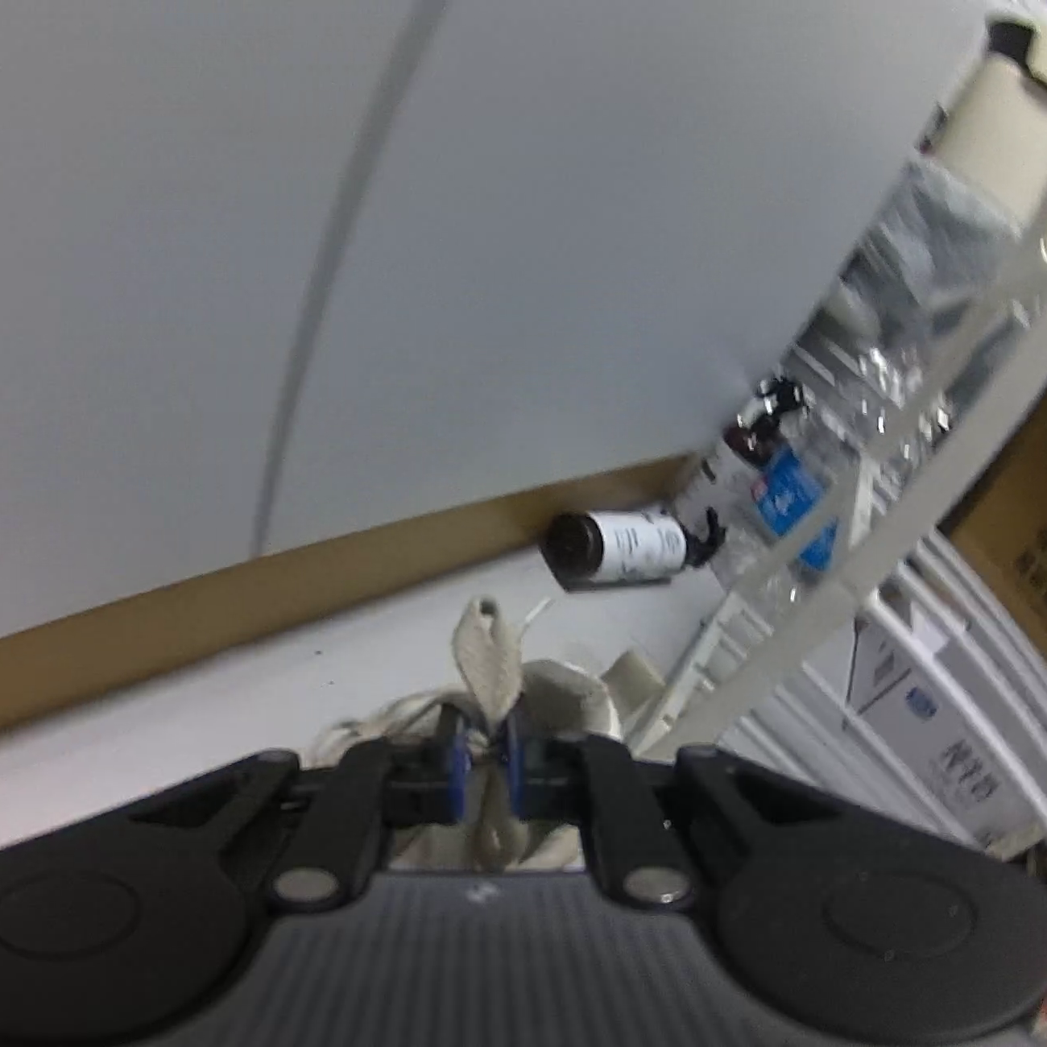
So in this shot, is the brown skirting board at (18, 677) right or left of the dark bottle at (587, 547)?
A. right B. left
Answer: B. left
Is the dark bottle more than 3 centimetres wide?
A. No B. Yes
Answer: B. Yes
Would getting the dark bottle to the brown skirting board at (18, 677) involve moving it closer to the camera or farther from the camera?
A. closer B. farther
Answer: A. closer
